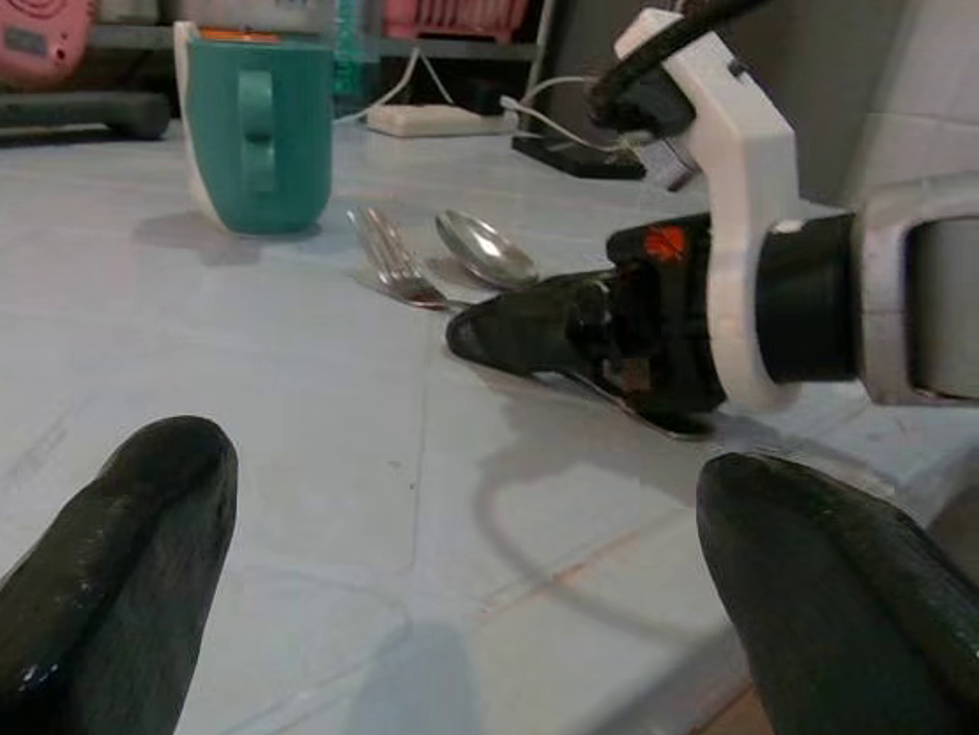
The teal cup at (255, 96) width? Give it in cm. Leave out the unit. 7
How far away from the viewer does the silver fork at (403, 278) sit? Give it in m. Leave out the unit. 0.33
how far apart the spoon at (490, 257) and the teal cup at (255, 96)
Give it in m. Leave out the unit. 0.13
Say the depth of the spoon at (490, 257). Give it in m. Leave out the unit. 0.35
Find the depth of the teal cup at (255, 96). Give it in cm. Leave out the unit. 33
